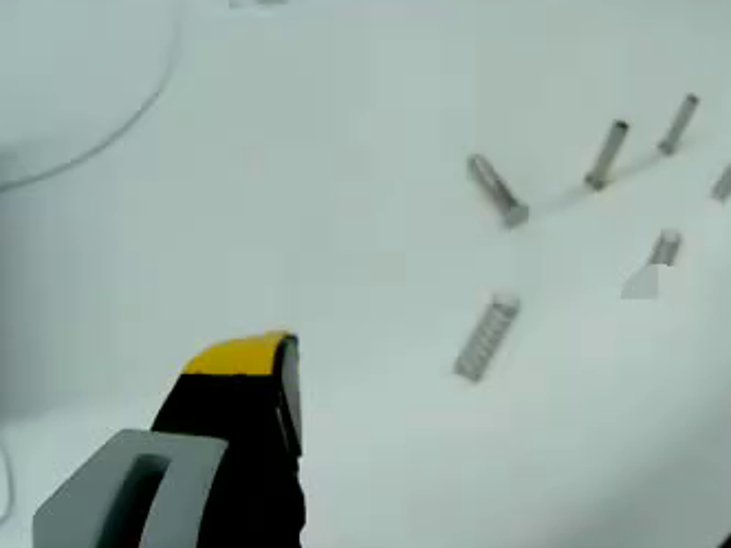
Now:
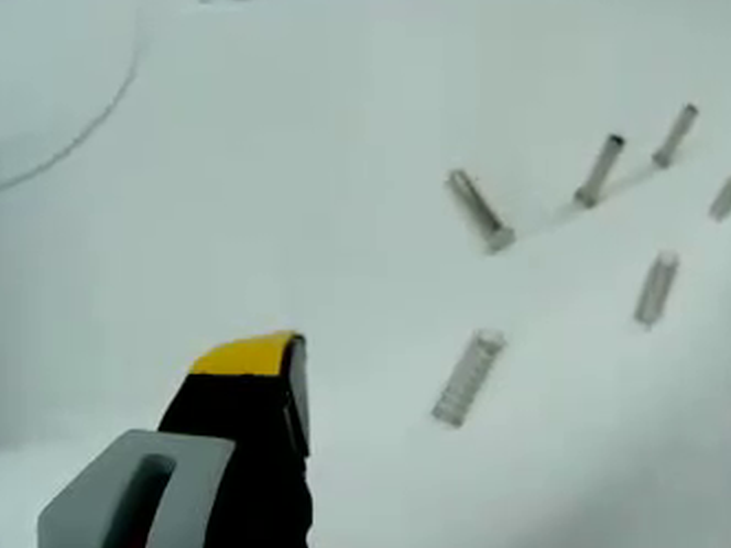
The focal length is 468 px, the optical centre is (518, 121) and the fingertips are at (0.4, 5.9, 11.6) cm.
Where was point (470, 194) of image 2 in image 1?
[487, 175]
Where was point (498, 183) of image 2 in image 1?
[511, 167]
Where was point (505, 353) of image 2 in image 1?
[520, 317]
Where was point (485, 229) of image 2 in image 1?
[501, 206]
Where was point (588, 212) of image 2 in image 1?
[597, 194]
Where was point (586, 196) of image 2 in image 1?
[595, 180]
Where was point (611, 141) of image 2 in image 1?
[616, 127]
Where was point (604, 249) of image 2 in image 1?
[611, 229]
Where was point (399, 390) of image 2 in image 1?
[422, 351]
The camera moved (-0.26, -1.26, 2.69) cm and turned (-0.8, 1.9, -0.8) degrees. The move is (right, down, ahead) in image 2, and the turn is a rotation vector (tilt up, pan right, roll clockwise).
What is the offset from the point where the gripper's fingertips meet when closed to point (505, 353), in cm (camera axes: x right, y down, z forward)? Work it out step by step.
In image 1: (520, 317)
Lens distortion: too large to triangulate
Depth ≈ 21.9 cm
Right of the camera ≈ -0.7 cm
Down from the camera ≈ 11.9 cm
From the fingertips = (right, down, depth) - fingertips = (-0.7, 11.9, 21.9) - (0.4, 5.9, 11.6) = (-1.1, 6.0, 10.3) cm
Between the fingers? no
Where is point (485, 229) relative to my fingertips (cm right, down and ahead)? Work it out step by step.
In image 1: (501, 206)
Lens distortion: small
With the camera's turn undone = (501, 206) rotated by (0.8, -1.9, 0.8) degrees = (484, 199)
Disparity in y = 199 - 229 = -30 px
Pixels from centre = 199 - 121 = 78 px
Depth = (focal length * move down - pixels from centre * move ahead) / disparity = (468 * (-1.26) - 78 * 2.69) / (-30) = (-589.68 - 209.82) / (-30) = -799.5 / (-30) = 26.6 cm
Right of the camera = (x - centre x) * depth / focal length = (485 - 518) * 26.6 / 468 = -1.9 cm
Down from the camera = (y - centre y) * depth / focal length = (229 - 121) * 26.6 / 468 = 6.1 cm
From the fingertips = (right, down, depth) - fingertips = (-1.9, 6.1, 26.6) - (0.4, 5.9, 11.6) = (-2.3, 0.2, 15.0) cm
Between the fingers? no
